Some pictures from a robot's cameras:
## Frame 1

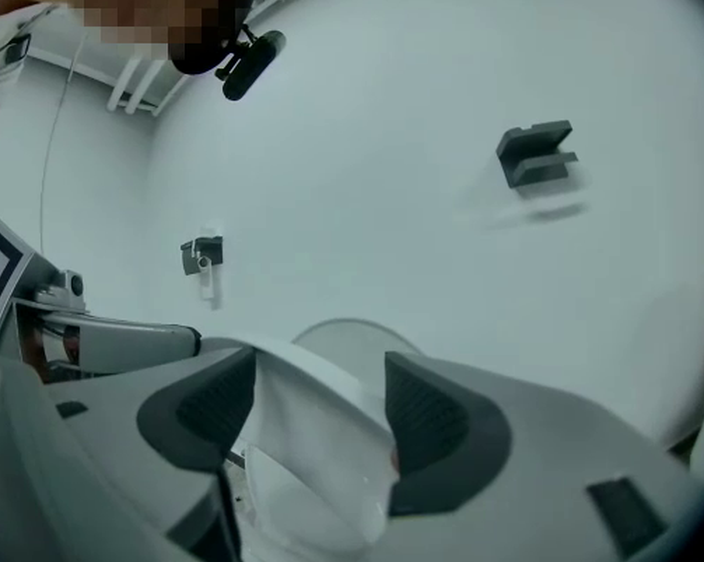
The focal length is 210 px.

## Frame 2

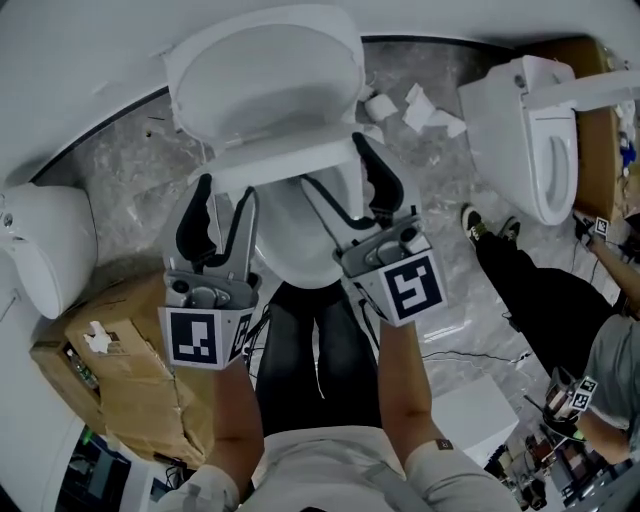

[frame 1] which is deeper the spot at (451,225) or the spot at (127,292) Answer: The spot at (127,292)
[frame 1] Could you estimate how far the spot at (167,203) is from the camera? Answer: 37.5 inches
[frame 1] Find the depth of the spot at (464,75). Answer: 15.7 inches
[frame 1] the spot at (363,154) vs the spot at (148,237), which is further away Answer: The spot at (148,237)
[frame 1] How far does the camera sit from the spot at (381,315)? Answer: 20.9 inches
